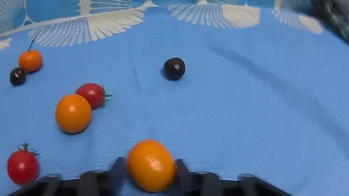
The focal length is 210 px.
Of the round orange fruit seen at (73, 113) and the dark cherry seen at (17, 76), the one farther from the camera is the dark cherry.
Seen from the camera, of the lone dark berry seen at (174, 68) and the oval orange fruit seen at (151, 165) the further one is the lone dark berry.
The depth of the stemmed orange fruit seen at (30, 59) is 0.260 meters.
